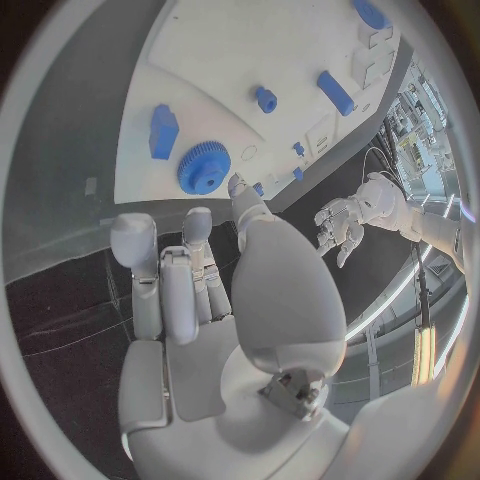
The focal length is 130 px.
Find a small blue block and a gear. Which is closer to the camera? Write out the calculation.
Small blue block: pixel (163, 131), depth ≈ 6.1 cm
Gear: pixel (204, 166), depth ≈ 12.0 cm
Compare the depths: 6.1 < 12.0
Closer: small blue block
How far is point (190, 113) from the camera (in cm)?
8.2
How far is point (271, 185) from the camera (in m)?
0.308
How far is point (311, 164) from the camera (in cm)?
31.5
